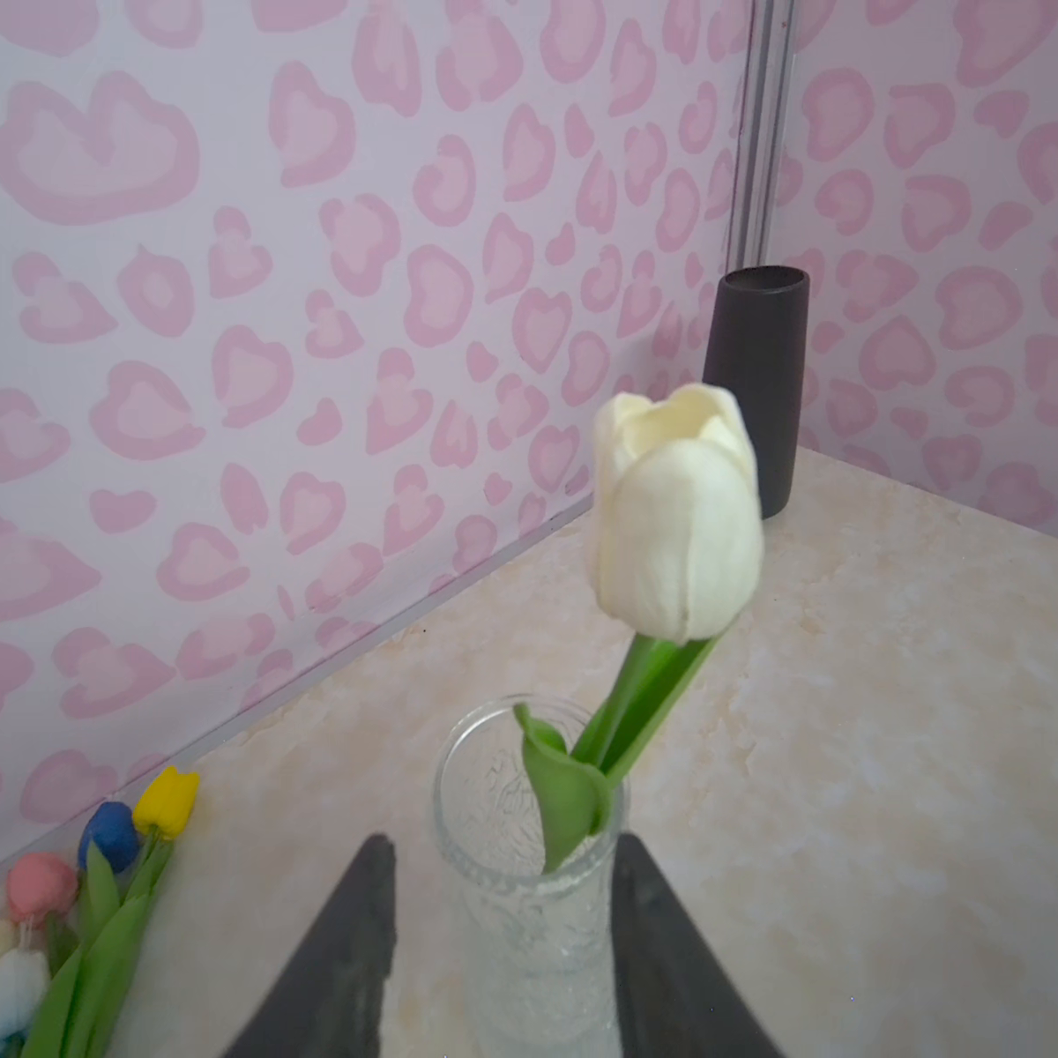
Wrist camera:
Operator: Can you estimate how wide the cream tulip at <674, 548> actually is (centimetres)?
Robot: 2.7 centimetres
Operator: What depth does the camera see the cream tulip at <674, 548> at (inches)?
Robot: 3.7 inches
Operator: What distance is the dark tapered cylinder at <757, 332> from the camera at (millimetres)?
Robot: 496 millimetres
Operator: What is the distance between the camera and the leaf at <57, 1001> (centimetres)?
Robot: 30.1 centimetres
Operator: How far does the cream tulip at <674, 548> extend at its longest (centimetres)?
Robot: 3.9 centimetres
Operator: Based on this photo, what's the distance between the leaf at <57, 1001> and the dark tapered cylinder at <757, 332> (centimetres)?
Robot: 61.4 centimetres
